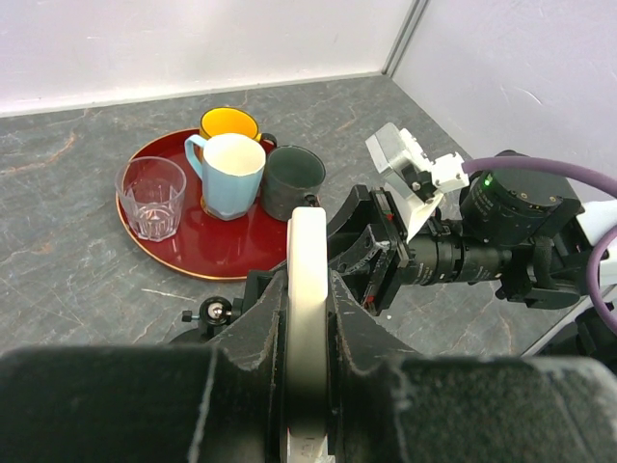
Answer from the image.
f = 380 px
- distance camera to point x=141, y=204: 46.3 cm
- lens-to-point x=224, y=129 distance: 58.3 cm
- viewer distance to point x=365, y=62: 98.4 cm
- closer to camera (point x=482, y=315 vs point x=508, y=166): Point x=508, y=166
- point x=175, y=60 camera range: 69.6 cm
